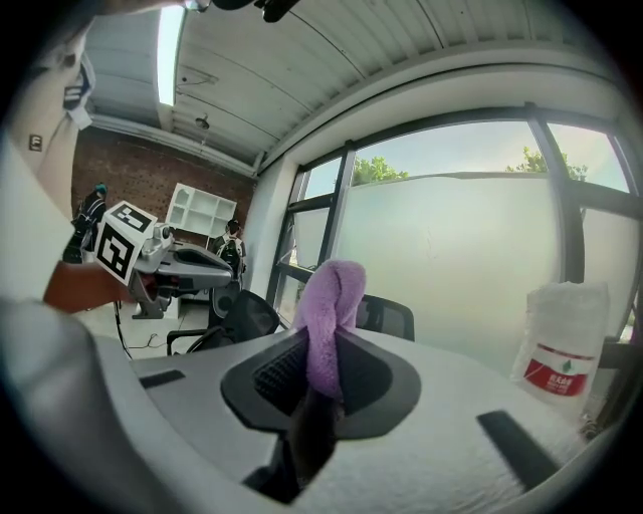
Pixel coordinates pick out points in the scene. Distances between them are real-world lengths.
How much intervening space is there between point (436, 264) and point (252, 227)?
95.50 inches

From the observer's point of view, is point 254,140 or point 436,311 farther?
point 254,140

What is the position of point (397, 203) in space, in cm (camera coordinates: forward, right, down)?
(106.5, 56.7, -37.3)

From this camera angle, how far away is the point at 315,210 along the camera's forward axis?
5.864 ft

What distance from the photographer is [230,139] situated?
77.71 inches

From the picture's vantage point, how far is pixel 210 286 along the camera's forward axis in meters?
0.189

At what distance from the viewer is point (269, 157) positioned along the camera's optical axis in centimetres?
219.3

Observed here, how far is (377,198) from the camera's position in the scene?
1.201 metres

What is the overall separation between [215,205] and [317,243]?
6.243 feet

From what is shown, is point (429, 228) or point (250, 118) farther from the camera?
point (250, 118)

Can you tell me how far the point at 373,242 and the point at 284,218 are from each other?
1.395m

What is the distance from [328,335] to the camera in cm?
9.5

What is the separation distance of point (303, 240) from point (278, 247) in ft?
1.392

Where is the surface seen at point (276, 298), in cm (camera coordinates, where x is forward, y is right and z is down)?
(207.6, -67.4, 67.7)

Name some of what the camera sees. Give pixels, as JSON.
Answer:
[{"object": "cloth", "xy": [330, 319]}]

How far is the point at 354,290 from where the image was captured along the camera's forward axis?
109mm

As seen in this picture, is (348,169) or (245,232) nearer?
(348,169)

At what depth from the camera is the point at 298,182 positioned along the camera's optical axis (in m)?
2.138
